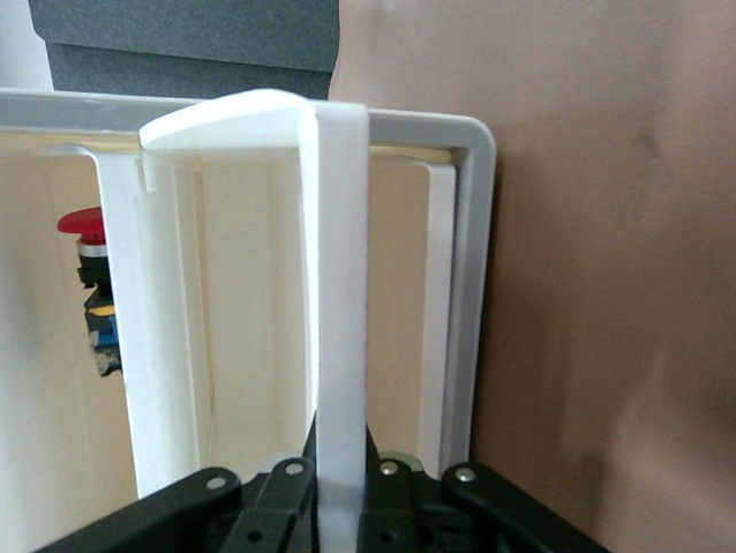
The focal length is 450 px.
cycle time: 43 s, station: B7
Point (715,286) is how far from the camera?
Approximately 110 mm
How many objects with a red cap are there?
just one
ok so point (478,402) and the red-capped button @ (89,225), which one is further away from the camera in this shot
Point (478,402)
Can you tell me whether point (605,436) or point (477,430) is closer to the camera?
Point (605,436)
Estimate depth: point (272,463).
Approximately 348 mm
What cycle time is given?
43 s
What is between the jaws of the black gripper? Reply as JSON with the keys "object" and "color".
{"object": "upright plastic panel", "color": "white"}
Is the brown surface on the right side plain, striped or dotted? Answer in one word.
plain
